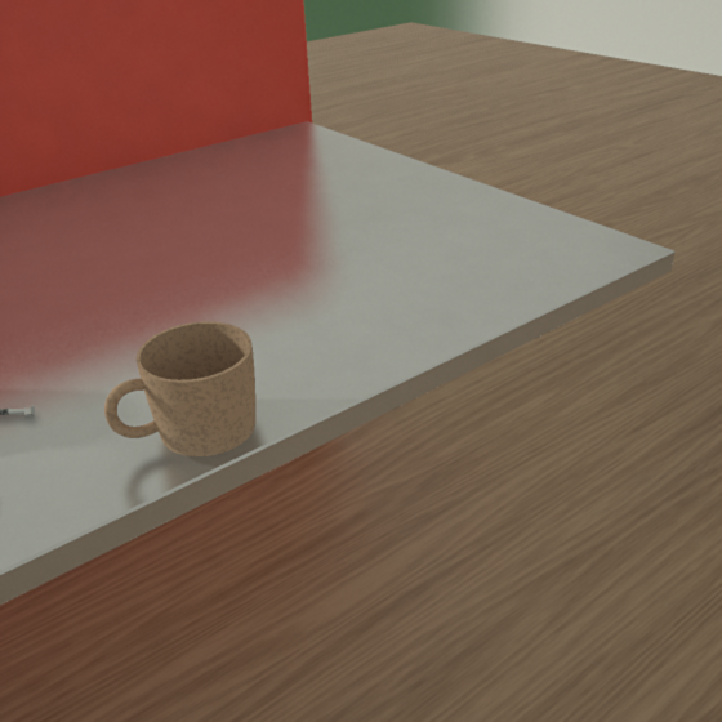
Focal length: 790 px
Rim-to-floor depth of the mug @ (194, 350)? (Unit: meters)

~0.072 m.

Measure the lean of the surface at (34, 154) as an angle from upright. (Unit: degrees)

~0°.

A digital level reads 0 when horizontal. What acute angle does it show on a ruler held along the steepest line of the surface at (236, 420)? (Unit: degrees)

~85°.

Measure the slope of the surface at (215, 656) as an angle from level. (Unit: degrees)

~0°.

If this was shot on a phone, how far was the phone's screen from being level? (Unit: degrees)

~58°.

